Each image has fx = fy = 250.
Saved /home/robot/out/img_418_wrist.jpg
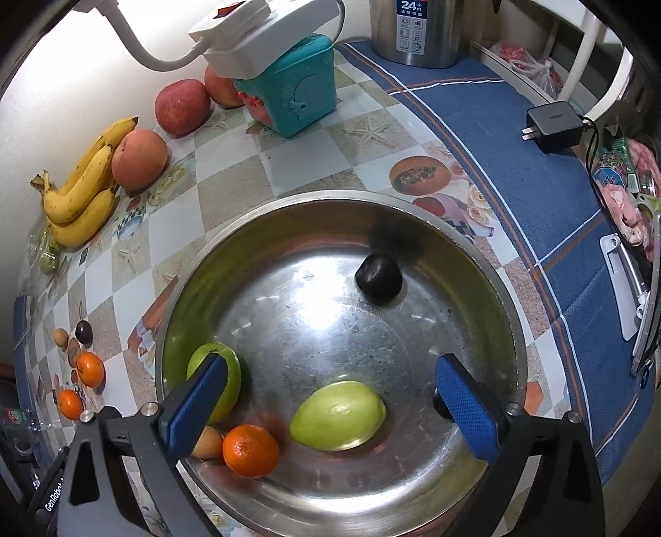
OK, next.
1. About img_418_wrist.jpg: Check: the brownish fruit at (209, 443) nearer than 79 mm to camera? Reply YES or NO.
NO
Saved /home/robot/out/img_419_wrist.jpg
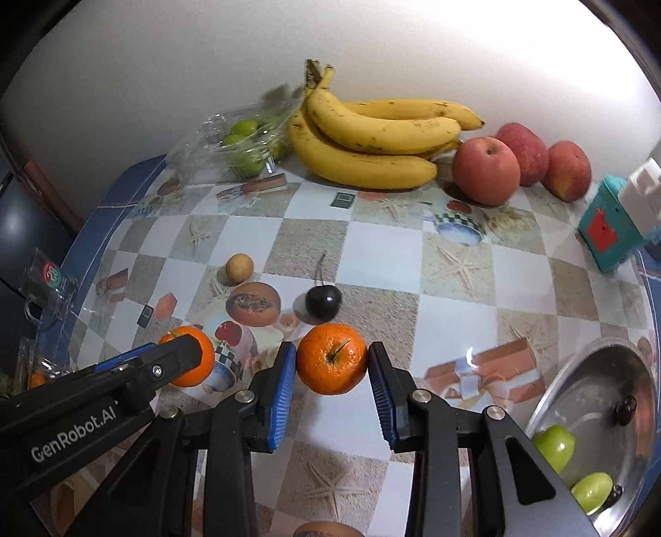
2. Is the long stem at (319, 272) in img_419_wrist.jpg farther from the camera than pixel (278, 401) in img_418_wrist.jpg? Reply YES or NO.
YES
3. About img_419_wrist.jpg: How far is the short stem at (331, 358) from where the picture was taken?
Approx. 112 mm
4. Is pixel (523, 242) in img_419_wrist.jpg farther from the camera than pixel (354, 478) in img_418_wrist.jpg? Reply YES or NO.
YES
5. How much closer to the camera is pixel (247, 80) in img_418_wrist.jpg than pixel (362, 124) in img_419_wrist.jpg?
64 mm
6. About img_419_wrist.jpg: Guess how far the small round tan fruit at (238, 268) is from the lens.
Approx. 202 mm
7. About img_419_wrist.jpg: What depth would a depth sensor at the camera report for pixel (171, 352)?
Approx. 104 mm
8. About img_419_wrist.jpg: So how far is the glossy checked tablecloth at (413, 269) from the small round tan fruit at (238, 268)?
Approx. 143 mm
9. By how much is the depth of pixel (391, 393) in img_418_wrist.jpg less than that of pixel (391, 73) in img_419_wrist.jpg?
87 mm
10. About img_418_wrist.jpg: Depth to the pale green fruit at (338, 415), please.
Approx. 116 mm
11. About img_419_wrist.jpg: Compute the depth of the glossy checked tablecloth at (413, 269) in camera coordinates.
Approx. 196 mm
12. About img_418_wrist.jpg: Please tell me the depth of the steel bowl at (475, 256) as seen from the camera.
Approx. 129 mm
